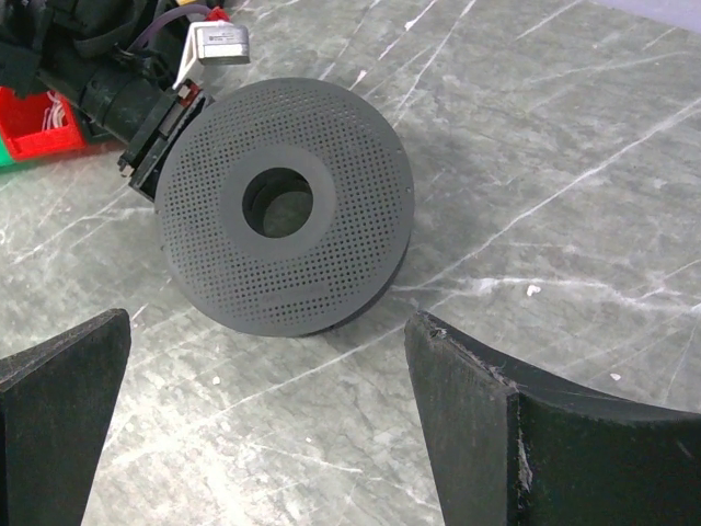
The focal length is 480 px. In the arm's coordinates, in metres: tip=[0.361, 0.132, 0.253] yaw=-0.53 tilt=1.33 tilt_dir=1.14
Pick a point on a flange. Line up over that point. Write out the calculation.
Flange: at (278, 271)
Going straight down, the gripper lands at: (395, 415)
Gap right in the image: about -0.061 m
Gap up in the image: about 0.092 m
Image right, in the arm's axes = (cos(yaw), sin(yaw)) = (cos(-0.53), sin(-0.53)) = (0.863, -0.506)
Image up, in the arm's axes = (-sin(yaw), cos(yaw)) = (0.506, 0.863)
Move = gap right * image right + gap up * image up = -0.061 * (0.863, -0.506) + 0.092 * (0.506, 0.863) = (-0.006, 0.110) m
New position = tip + move = (0.361, 0.132) + (-0.006, 0.110) = (0.355, 0.242) m
Distance to move = sqrt((-0.006)^2 + 0.110^2) = 0.110 m
Lined up before moving (within 0.02 m)? 0.110 >= 0.02, so no
